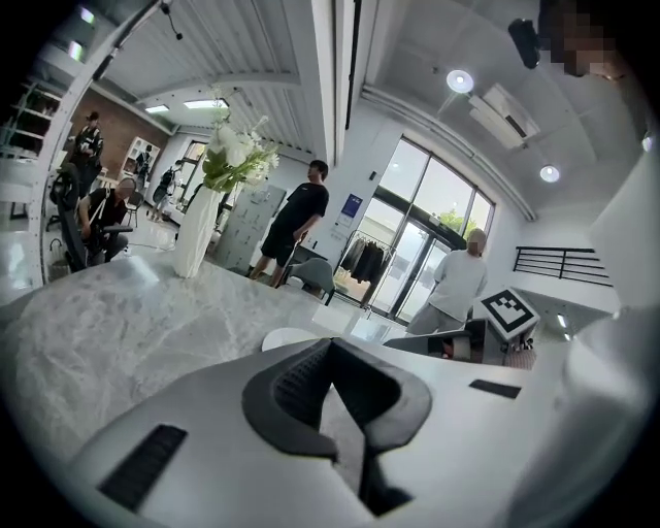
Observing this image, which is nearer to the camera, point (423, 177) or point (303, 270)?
point (303, 270)

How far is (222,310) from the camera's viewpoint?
0.276 meters

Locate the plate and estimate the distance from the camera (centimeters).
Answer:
(290, 337), 30.7 centimeters

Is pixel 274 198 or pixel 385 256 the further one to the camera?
pixel 385 256

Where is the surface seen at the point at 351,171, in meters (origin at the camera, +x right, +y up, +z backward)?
(0.462, 1.966, -3.033)

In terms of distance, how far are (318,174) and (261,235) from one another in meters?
1.627

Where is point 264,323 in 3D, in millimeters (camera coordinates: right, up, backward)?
(-142, -131, -316)

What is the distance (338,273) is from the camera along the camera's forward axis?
11.561ft

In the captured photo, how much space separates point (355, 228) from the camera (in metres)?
3.163

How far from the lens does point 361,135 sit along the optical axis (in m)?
2.946

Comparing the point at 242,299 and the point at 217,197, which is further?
the point at 242,299

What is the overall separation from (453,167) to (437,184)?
2.768 feet

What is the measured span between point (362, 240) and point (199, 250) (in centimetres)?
297.7

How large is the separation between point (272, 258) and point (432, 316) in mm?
1867

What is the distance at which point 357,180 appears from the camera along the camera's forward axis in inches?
120.37

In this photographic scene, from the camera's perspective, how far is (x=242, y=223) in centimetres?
271.9

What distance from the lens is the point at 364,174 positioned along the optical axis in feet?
9.999

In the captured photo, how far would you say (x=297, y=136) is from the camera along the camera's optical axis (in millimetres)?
2502
